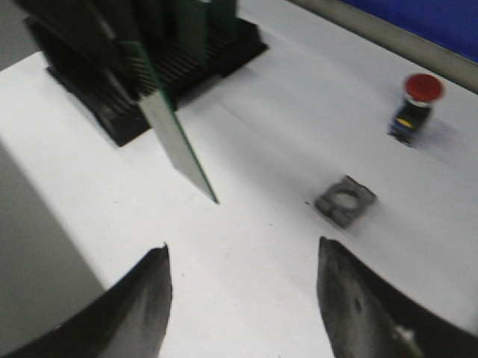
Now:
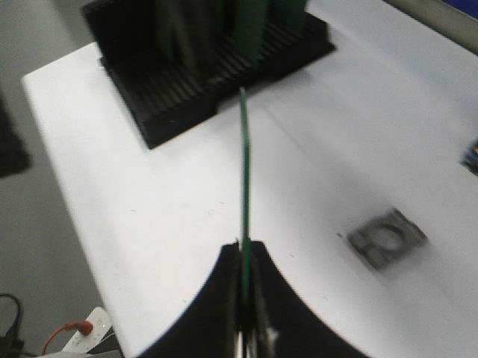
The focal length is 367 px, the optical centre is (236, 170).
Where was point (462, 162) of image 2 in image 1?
[389, 133]
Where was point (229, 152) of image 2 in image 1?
[198, 143]
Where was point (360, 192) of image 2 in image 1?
[315, 165]
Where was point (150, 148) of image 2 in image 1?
[120, 145]
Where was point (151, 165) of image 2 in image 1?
[125, 161]
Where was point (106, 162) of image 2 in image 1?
[79, 163]
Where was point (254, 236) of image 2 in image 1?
[231, 211]
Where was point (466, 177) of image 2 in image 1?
[394, 144]
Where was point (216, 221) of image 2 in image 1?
[195, 202]
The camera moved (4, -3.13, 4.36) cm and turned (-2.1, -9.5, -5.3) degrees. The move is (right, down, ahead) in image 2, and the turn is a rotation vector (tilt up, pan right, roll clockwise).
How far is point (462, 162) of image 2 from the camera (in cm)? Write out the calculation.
In image 1: (389, 133)
Lens distortion: small
Without the rotation = (389, 133) rotated by (2.1, 9.5, 5.3) degrees = (471, 134)
Parallax in y = 134 - 162 = -28 px
Pixels from centre = 134 - 170 = -36 px
Depth = (focal length · move down - pixels from centre · move ahead) / parallax = (367 · (-3.13) - (-36) · 4.36) / (-28) = (-1148.71 - (-156.96)) / (-28) = -991.75 / (-28) = 35.4 cm
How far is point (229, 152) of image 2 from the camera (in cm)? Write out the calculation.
In image 1: (198, 143)
Lens distortion: small
Without the rotation = (198, 143) rotated by (2.1, 9.5, 5.3) degrees = (262, 129)
Parallax in x = 262 - 229 = 33 px
Pixels from centre = 262 - 236 = 26 px
Depth = (focal length · move right - pixels from centre · move ahead) / parallax = (367 · 4 - 26 · 4.36) / 33 = (1468 - 113.36) / 33 = 1354.64 / 33 = 41.0 cm
